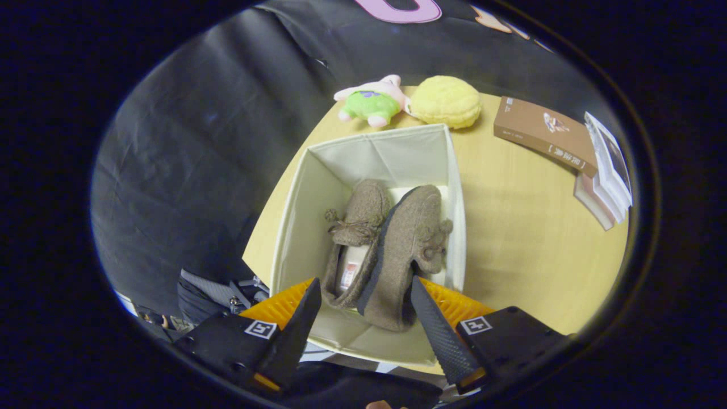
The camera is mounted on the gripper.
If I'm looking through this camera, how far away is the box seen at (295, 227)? 225 mm
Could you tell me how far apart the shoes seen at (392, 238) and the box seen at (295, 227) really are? 122 mm
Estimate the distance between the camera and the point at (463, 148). 346 mm
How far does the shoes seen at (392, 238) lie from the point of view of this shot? 200 mm
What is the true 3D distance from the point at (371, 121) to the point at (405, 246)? 379 mm
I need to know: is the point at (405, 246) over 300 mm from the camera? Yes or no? no
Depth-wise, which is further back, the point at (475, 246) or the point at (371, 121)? the point at (371, 121)
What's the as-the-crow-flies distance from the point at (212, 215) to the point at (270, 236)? 460 mm
